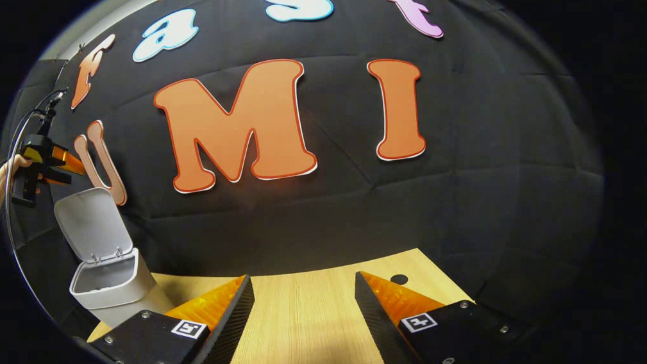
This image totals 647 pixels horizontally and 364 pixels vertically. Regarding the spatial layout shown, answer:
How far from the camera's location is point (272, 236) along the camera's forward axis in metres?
0.570

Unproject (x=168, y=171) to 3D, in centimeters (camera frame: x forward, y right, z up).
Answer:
(44.7, -40.8, 3.5)

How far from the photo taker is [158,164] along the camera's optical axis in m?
0.433

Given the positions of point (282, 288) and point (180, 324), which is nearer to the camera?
point (180, 324)

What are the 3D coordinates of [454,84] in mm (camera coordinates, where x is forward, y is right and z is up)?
(526, 453, 367)

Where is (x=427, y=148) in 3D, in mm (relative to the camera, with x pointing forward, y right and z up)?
(579, 321, 116)

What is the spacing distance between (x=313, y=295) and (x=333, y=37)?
2.716ft

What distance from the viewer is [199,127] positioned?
16.80 inches

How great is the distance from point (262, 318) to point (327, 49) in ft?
2.738

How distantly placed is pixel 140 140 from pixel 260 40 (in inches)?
17.40

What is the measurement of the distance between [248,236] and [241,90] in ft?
1.469

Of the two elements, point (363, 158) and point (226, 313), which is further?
point (363, 158)

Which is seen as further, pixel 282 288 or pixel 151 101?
pixel 282 288

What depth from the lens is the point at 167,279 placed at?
0.539 meters

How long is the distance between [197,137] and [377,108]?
0.467 metres

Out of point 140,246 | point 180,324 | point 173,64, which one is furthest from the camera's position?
point 140,246

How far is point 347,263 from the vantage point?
0.669 m

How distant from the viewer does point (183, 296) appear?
1.549 feet

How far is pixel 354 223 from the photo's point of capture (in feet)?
2.004

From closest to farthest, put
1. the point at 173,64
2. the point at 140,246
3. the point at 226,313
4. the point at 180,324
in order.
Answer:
the point at 180,324, the point at 226,313, the point at 173,64, the point at 140,246

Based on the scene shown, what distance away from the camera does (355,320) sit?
435mm

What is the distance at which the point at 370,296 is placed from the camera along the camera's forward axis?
0.368 feet

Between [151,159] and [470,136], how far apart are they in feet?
3.326
